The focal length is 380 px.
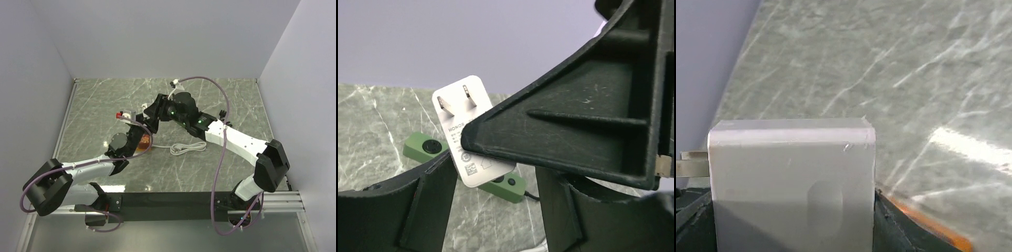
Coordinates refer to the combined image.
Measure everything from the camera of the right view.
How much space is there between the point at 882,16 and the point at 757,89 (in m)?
0.224

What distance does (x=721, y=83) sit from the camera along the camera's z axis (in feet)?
2.246

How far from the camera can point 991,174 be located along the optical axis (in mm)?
350

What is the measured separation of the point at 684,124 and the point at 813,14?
0.989 ft

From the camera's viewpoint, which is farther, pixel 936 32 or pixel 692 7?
pixel 692 7

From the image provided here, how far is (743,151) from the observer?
0.401ft

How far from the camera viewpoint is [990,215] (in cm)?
34.1

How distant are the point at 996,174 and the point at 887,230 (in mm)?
271

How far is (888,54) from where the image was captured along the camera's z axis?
454 millimetres

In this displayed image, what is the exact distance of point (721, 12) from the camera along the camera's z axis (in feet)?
2.119

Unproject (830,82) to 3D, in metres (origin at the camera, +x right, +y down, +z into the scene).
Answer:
(-0.019, -0.056, 0.498)

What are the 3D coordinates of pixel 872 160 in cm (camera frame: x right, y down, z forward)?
(0.9, 1.2, 12.8)

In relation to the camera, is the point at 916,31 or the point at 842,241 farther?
the point at 916,31

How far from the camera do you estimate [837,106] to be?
18.90 inches

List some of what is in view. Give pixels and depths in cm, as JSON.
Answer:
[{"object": "plug", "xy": [793, 206], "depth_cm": 12.7}]

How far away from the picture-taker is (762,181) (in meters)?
0.125

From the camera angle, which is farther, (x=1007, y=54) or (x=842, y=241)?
(x=1007, y=54)

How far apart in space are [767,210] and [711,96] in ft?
1.957
